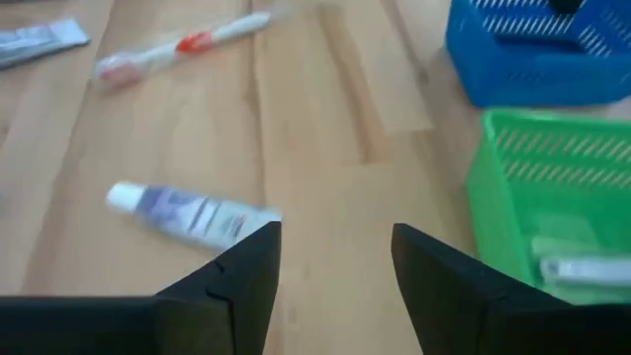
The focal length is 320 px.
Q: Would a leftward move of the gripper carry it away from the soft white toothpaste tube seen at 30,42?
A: no
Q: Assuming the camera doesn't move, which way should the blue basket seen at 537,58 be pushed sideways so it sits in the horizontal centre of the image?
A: left
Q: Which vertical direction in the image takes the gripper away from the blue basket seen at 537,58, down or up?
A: down
